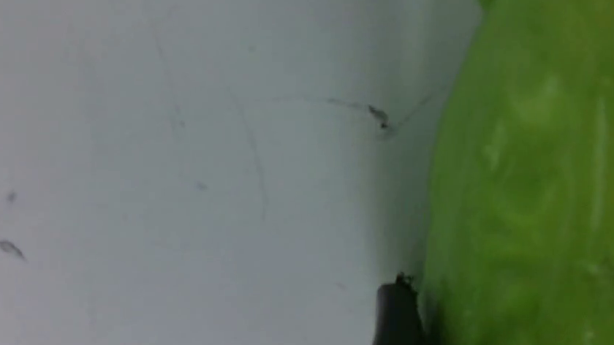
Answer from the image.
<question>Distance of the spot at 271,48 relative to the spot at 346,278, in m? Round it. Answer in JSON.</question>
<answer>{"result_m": 0.05}</answer>
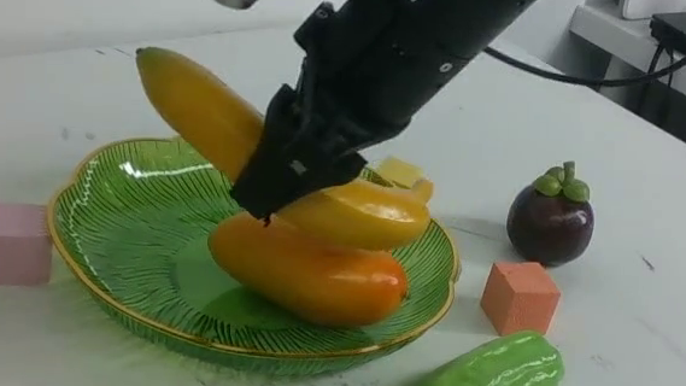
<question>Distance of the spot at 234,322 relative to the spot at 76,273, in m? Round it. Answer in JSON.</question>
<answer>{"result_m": 0.09}</answer>
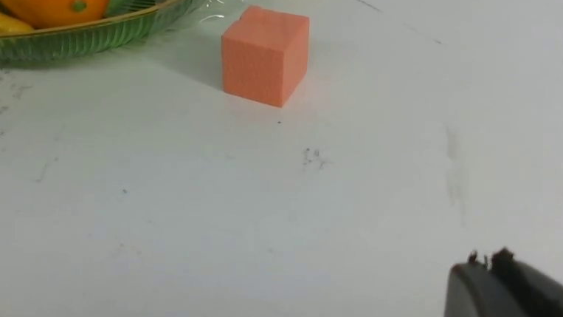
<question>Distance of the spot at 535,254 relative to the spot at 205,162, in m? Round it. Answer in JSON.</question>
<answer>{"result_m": 0.15}</answer>
